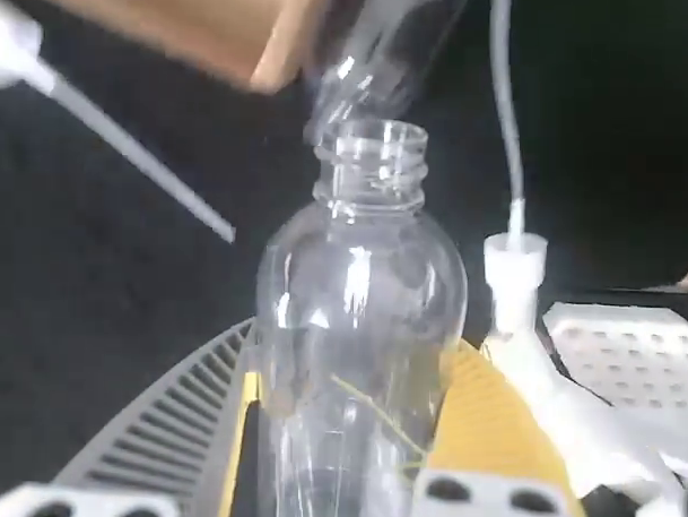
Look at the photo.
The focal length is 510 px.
### Depth estimate for the cardboard box at pixel 203,39, please.
Options: 0.199 meters | 0.622 meters | 0.113 meters | 0.352 meters
0.199 meters

### What's the distance from my viewpoint to the surface at 93,249?
Options: 0.435 meters | 0.241 meters
0.241 meters

### Which of the surface at 5,414 and the surface at 210,222 is at the front, depth-wise?
Options: the surface at 210,222 | the surface at 5,414
the surface at 210,222

